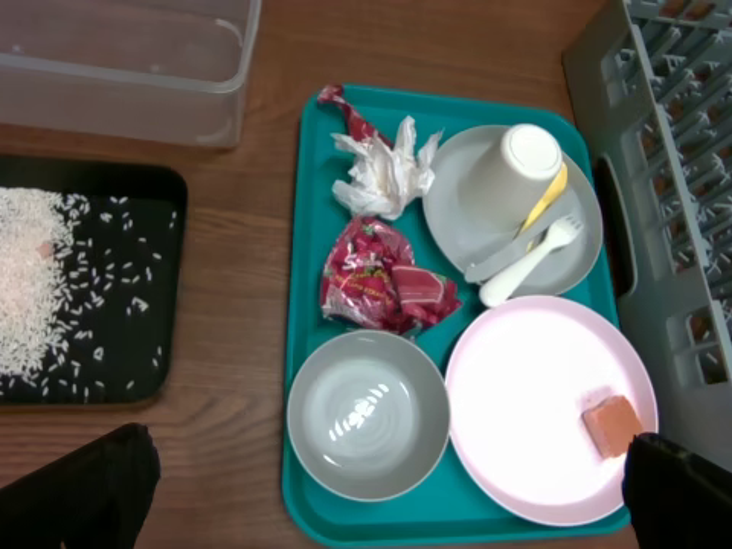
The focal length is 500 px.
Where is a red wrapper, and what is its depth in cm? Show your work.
Location: (385, 295)
Edges: (327, 261), (456, 297)
Size in pixels = √((456 - 327)² + (297 - 261)²) = 134 px
Actual size ≈ 11.2 cm
Depth = focal length × actual size / size in pixels = 500 × 11.2 / 134 = 41.8 cm
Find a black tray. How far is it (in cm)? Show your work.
Location: (134, 336)
Edges: (44, 159), (44, 403)
Size in pixels = 403 - 159 = 244 px
Actual size ≈ 18.8 cm
Depth = focal length × actual size / size in pixels = 500 × 18.8 / 244 = 38.5 cm
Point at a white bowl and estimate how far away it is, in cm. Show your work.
Location: (368, 414)
Edges: (368, 331), (368, 500)
Size in pixels = 500 - 331 = 169 px
Actual size ≈ 12.0 cm
Depth = focal length × actual size / size in pixels = 500 × 12.0 / 169 = 35.5 cm
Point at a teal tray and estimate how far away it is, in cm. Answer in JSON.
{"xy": [446, 513], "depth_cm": 38.8}
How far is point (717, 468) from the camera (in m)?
0.08
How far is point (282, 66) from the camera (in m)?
0.50
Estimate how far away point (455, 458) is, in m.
0.40
